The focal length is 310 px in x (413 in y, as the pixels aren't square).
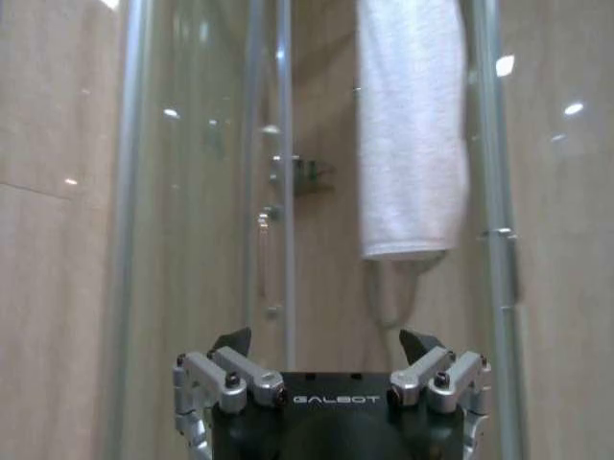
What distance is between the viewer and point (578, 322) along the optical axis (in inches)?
37.10

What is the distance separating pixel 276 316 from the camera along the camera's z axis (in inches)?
21.17

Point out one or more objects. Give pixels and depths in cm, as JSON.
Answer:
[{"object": "hanging white towel", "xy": [410, 126], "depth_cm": 45.0}]

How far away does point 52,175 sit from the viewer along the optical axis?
0.617 m

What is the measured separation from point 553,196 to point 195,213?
1095 millimetres

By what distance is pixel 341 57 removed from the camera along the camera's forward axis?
1.454 meters

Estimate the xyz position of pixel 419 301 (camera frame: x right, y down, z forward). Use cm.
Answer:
(41.2, 18.8, 116.6)

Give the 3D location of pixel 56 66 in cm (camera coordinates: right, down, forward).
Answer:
(-51.9, -25.8, 63.7)

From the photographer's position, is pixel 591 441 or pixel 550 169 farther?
pixel 550 169

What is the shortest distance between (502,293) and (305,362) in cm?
84.3

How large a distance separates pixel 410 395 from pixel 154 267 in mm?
684

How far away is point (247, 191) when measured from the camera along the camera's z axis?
574mm

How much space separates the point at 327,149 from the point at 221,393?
1.359 metres

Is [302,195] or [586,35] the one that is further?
[302,195]

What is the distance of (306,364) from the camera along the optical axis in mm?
1340

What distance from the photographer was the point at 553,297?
98.0 cm

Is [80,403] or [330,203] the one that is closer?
[80,403]

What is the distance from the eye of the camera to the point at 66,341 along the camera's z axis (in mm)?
616
